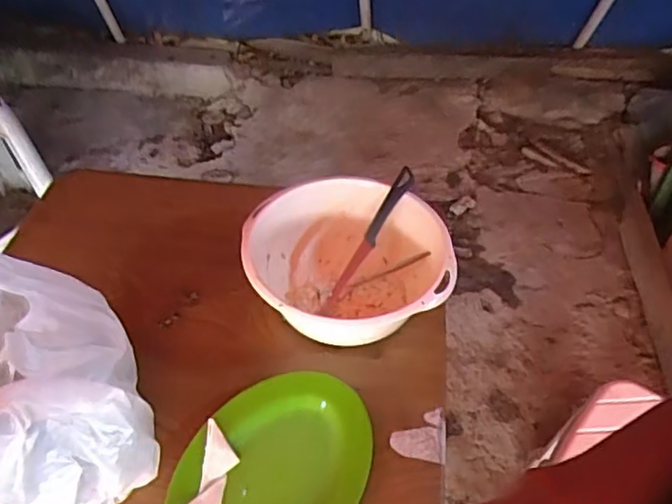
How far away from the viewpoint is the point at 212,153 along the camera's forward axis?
2.314 meters

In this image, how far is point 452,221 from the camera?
2074 mm

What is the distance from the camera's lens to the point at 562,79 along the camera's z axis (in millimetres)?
2391

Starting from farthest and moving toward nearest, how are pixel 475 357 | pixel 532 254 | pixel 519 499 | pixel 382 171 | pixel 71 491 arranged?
pixel 382 171 > pixel 532 254 > pixel 475 357 > pixel 71 491 > pixel 519 499

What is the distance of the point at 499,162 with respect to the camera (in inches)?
90.29

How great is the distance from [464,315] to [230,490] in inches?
48.35

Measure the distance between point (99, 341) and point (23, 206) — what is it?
5.795 ft

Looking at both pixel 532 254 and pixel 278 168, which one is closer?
pixel 532 254

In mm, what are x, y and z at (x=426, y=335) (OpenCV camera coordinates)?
(115, 106, 786)

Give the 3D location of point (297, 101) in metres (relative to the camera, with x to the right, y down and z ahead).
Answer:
(-0.152, -0.589, 2.430)

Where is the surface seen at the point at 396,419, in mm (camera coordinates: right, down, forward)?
(70, 193, 712)

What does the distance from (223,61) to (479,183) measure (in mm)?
1166

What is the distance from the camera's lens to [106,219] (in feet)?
2.983

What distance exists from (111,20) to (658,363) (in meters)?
2.214

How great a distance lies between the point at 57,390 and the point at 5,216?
1.845m

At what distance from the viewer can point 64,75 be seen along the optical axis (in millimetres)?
2575

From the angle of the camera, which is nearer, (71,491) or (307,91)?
(71,491)

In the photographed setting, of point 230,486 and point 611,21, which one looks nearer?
point 230,486

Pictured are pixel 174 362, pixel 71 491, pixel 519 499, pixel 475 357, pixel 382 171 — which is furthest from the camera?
pixel 382 171

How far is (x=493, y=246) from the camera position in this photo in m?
1.959

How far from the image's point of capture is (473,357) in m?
1.667

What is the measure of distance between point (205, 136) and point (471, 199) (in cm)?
102.6

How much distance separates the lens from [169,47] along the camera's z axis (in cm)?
255.3
